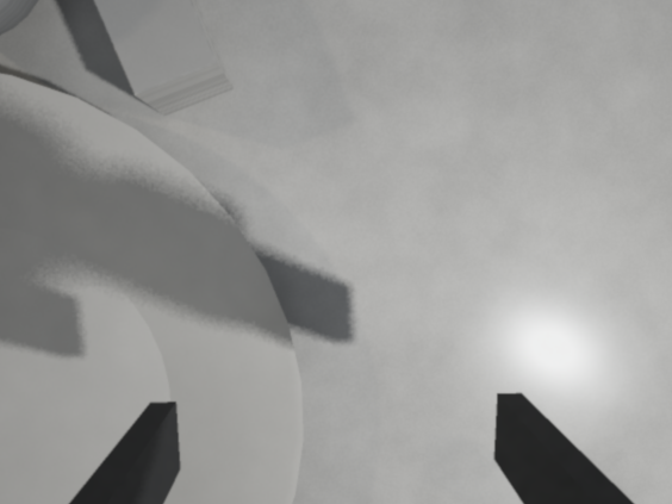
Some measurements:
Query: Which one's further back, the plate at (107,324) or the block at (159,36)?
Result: The plate.
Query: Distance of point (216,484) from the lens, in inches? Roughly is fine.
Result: 6 inches.
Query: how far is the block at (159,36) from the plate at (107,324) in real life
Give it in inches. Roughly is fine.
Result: 4 inches.
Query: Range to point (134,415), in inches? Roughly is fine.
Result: 7 inches.
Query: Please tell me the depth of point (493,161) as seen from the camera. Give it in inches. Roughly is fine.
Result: 7 inches.
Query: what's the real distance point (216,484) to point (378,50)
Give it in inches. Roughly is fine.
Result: 7 inches.
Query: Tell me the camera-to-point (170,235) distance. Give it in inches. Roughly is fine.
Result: 6 inches.
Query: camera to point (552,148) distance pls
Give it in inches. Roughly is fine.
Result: 7 inches.
